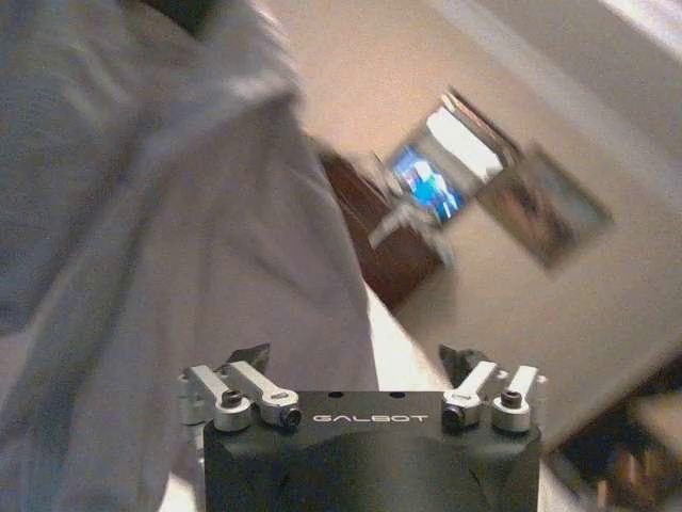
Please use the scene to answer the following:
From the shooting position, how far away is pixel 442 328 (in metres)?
2.933

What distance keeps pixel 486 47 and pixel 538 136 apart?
2.284ft

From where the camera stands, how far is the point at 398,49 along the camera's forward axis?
9.734 feet

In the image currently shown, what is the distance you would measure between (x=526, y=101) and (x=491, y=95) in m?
0.227

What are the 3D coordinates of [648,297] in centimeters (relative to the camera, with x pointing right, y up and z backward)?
(192.1, -23.4, -253.3)

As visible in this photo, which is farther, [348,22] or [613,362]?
[348,22]

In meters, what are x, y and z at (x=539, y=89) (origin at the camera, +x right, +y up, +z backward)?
(1.320, 1.099, -2.672)

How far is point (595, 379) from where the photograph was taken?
8.630ft

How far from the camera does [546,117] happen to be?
8.775ft

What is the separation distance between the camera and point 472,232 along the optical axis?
284.1 cm

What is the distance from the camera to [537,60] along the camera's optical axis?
8.670ft

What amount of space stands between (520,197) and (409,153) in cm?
80.2

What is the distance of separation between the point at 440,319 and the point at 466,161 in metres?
1.100

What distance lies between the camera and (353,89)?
3088mm

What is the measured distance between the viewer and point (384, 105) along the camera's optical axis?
3032mm

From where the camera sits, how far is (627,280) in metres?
2.568

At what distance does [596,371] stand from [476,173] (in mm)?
1484

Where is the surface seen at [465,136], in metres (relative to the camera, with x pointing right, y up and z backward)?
(0.874, 0.830, -2.804)

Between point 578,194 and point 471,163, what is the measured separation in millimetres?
689

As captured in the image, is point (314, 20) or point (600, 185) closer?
point (600, 185)

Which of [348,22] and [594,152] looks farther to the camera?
[348,22]
